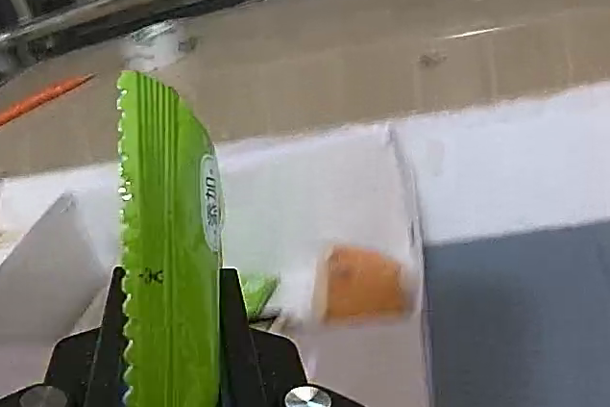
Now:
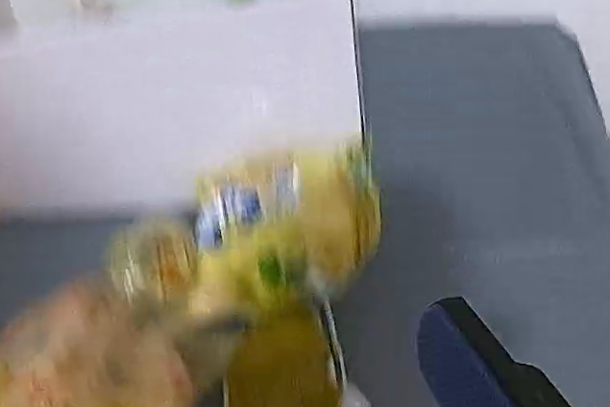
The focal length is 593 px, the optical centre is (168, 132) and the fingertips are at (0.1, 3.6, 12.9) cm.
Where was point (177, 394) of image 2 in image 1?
out of view
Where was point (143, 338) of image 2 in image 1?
out of view
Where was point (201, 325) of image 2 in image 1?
out of view
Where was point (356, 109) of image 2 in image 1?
[425, 391]
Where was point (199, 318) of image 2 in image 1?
out of view
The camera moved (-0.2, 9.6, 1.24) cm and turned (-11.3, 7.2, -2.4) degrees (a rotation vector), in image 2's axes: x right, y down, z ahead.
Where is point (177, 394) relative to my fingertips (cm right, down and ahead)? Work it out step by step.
In image 1: out of view, so can't triangulate
Depth by eye ≈ 21.1 cm
Right of the camera ≈ 0.3 cm
Down from the camera ≈ 10.0 cm
Offset = (right, down, depth) − fingertips = (0.3, 10.0, 21.1) − (0.1, 3.6, 12.9) = (0.2, 6.4, 8.2) cm
Between the fingers? no
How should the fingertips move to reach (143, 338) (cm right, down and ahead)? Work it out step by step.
In image 1: out of view, so can't triangulate
Depth by eye ≈ 23.3 cm
Right of the camera ≈ -1.0 cm
Down from the camera ≈ 8.4 cm
Offset = (right, down, depth) − fingertips = (-1.0, 8.4, 23.3) − (0.1, 3.6, 12.9) = (-1.1, 4.8, 10.4) cm
Between the fingers? no
